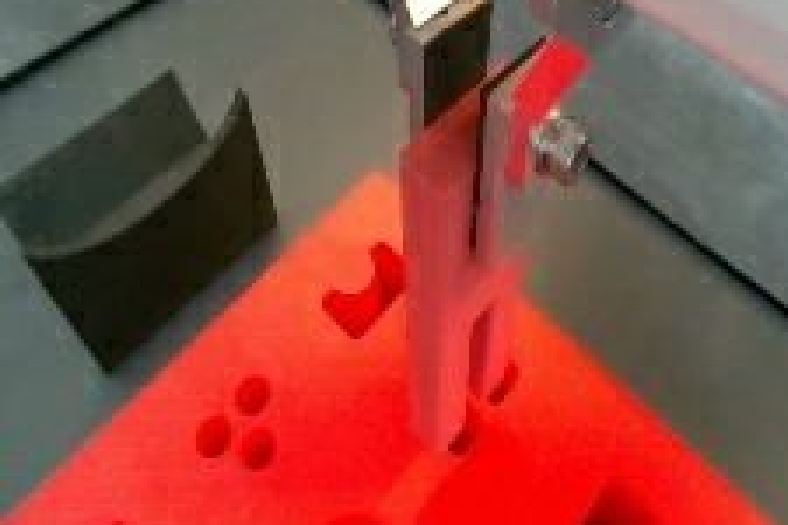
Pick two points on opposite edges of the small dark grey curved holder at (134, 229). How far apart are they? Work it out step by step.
Real size ≈ 10.9 cm
Opposite edges: (97, 124), (207, 281)
Size in the image = sqrt((207 - 97)^2 + (281 - 124)^2) = 192 px
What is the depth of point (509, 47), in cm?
39.7
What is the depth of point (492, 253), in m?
0.14
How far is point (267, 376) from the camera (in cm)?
24.2
